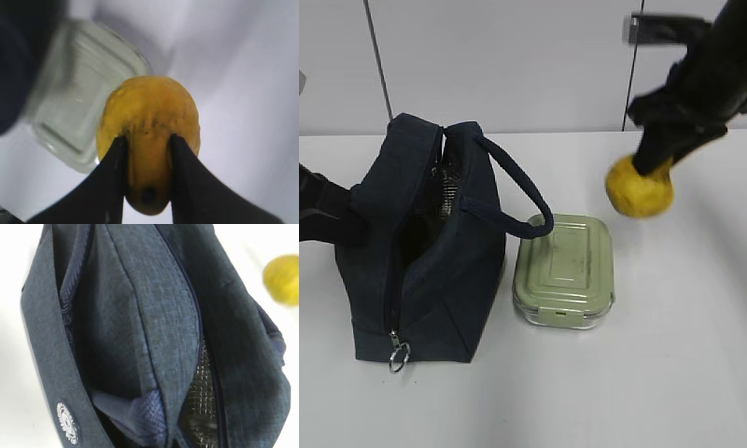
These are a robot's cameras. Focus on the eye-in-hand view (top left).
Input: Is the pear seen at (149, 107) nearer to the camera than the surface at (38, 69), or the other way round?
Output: The pear seen at (149, 107)
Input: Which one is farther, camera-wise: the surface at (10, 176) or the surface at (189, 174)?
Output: The surface at (10, 176)
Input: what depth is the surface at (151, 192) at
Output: 9.7 cm
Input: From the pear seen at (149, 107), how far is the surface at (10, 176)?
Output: 35.3 cm
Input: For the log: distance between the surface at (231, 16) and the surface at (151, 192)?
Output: 23.4 cm
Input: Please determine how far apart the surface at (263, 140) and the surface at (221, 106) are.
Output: 6.1 cm
